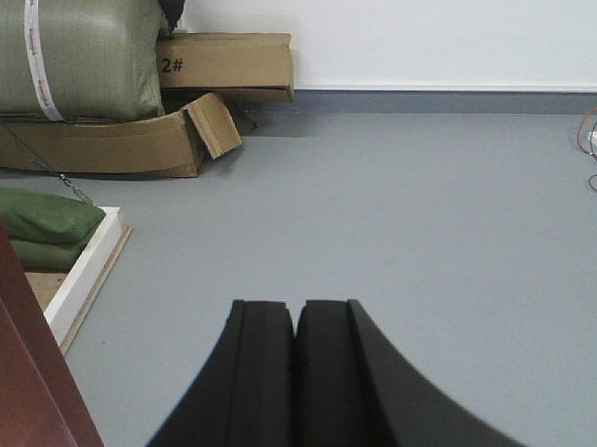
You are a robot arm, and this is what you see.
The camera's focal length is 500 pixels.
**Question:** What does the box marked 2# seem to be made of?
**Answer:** cardboard

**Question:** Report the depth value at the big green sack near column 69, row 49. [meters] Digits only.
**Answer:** 1.58

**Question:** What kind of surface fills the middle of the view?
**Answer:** a smooth grey floor

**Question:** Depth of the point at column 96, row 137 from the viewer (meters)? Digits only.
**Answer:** 1.71

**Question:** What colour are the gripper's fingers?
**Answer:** black

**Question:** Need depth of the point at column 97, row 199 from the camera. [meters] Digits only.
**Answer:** 1.77

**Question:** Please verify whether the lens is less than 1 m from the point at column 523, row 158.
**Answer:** no

